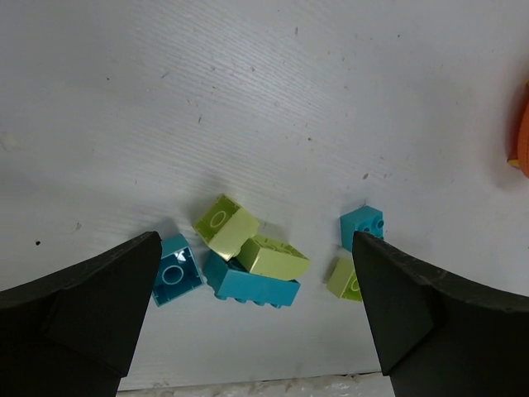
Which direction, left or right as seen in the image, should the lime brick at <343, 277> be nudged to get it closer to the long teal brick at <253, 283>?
Left
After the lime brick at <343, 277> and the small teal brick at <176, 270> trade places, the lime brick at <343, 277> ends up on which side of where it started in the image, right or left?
Left
